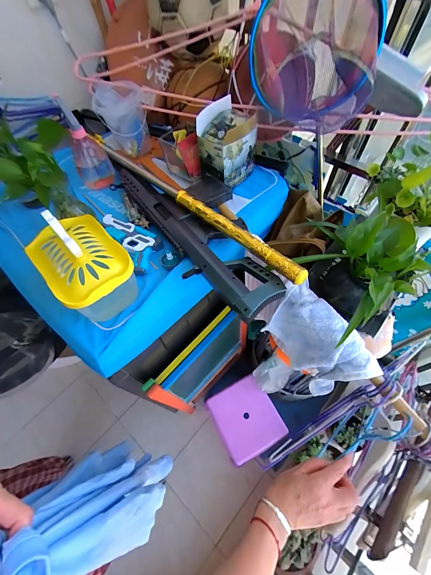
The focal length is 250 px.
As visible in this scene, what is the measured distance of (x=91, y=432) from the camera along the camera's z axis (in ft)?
3.828

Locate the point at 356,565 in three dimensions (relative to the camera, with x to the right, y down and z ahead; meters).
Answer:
(0.307, 0.607, 0.545)

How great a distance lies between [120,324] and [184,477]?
936 mm

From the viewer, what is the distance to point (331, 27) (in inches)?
18.69

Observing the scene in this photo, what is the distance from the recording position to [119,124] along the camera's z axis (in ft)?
2.021

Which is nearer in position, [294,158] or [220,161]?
[220,161]

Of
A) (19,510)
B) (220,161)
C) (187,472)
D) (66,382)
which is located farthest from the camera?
(66,382)

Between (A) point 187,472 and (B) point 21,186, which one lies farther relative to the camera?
(A) point 187,472

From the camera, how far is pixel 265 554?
1.022 ft

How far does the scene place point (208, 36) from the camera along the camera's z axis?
2.001 ft

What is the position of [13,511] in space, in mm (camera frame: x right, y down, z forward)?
(-195, 217, 242)

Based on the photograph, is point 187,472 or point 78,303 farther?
point 187,472

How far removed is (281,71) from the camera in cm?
53.2

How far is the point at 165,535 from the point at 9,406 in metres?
0.880

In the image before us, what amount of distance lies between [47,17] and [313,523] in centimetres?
122.3

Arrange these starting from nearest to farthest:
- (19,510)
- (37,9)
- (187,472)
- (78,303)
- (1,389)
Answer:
1. (19,510)
2. (78,303)
3. (37,9)
4. (1,389)
5. (187,472)

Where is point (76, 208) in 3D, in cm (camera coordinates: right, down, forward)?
(-29.9, -17.1, 53.9)

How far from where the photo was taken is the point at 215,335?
2.195ft

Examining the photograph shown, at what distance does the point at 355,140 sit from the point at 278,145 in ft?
0.723

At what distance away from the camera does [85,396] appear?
1.234 meters

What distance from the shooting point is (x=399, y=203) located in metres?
0.417

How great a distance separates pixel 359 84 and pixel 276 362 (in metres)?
0.732

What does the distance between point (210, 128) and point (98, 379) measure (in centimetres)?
123.6
